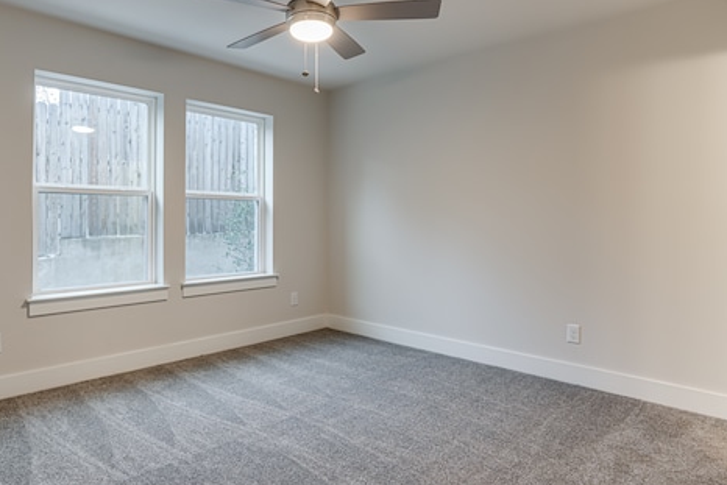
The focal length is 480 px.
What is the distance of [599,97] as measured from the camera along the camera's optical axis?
3310 millimetres

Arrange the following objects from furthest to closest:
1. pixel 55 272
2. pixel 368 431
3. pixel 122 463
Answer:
1. pixel 55 272
2. pixel 368 431
3. pixel 122 463

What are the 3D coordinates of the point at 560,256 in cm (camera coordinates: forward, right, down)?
(354, 138, 9)

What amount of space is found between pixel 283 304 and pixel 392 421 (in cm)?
207

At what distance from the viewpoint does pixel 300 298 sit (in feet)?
15.6

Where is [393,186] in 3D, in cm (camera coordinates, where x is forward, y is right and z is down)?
(442, 26, -52)

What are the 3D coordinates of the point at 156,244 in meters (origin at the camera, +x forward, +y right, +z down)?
(3.66, -1.64, 0.01)

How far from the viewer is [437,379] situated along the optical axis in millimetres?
3513

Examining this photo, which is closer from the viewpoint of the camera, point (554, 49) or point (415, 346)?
point (554, 49)

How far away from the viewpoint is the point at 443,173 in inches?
161

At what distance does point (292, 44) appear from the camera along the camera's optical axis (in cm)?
353

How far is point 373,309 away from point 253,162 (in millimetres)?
1806

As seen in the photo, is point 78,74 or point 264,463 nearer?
point 264,463

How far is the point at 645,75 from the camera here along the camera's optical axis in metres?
3.14

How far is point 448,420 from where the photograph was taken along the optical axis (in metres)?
2.84

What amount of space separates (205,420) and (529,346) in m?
2.35

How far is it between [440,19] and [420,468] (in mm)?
2679

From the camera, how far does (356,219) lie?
473 centimetres

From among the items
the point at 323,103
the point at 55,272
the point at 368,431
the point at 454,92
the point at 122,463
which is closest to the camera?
the point at 122,463

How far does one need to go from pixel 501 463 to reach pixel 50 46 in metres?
3.63

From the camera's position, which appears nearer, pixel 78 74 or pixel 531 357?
pixel 78 74

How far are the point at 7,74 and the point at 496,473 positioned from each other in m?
3.56

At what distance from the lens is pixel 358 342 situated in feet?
14.6
